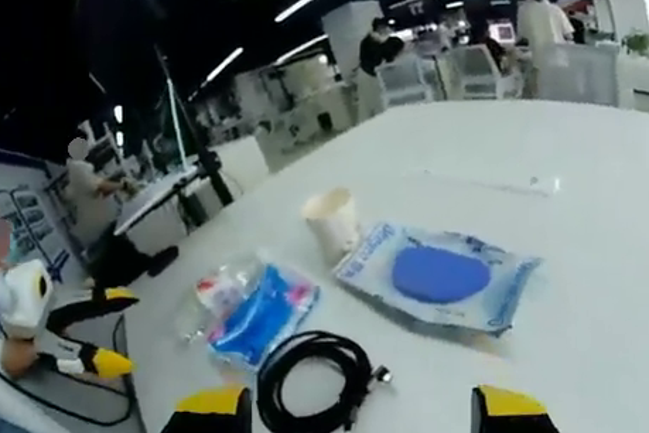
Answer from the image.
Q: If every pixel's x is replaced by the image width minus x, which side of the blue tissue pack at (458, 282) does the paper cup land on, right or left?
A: Right
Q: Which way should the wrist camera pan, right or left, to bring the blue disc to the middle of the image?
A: Right
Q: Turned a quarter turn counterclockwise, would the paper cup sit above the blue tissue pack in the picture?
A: No
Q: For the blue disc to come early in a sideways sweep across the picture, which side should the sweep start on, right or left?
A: Right
